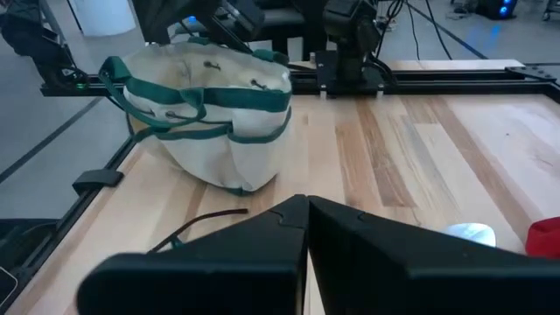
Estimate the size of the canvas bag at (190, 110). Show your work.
Physical span ~ 19.4 cm
Endpoints: (112, 95), (286, 129)
Span in the image = sqrt((286 - 112)**2 + (129 - 95)**2) = 177 px
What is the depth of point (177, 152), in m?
0.31
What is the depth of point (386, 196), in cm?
34.7
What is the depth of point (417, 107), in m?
0.51
